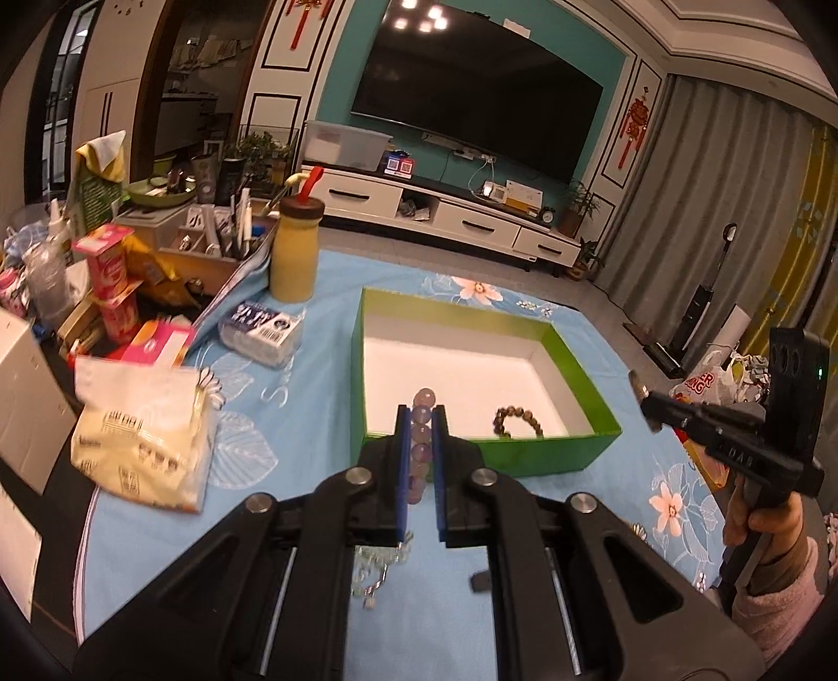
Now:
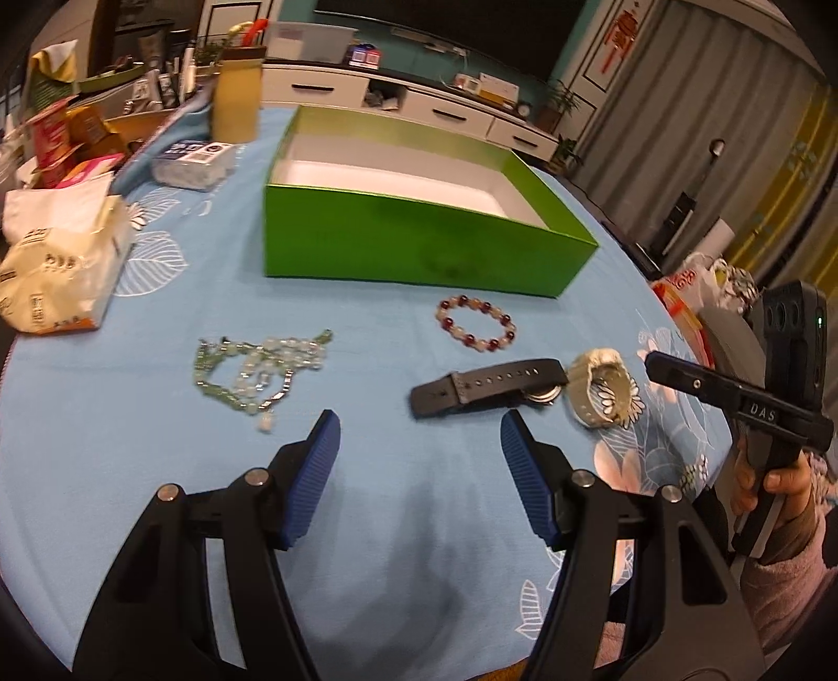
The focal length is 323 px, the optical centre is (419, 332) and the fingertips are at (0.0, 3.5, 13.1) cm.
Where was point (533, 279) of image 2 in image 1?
[564, 462]
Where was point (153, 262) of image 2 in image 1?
[244, 455]
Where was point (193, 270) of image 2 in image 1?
[284, 467]
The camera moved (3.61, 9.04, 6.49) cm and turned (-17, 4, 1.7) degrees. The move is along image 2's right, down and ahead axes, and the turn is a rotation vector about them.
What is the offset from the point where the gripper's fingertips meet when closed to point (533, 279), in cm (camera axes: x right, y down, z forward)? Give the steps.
Same point in image 1: (564, 462)
Lens distortion: too large to triangulate
Depth by eye ~ 27.6 cm
Right of the camera ~ 10.3 cm
Down from the camera ~ -4.8 cm
From the fingertips = (right, down, depth) - fingertips = (10.3, -4.8, 27.6) - (0.0, 3.5, 13.1) = (10.3, -8.3, 14.5) cm
Between the fingers? no
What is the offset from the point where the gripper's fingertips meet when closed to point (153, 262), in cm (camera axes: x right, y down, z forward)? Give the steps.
Same point in image 1: (244, 455)
Lens distortion: too large to triangulate
Depth by eye ~ 17.9 cm
Right of the camera ~ -20.2 cm
Down from the camera ~ -5.3 cm
From the fingertips = (right, down, depth) - fingertips = (-20.2, -5.3, 17.9) - (0.0, 3.5, 13.1) = (-20.2, -8.8, 4.8) cm
Between the fingers? no
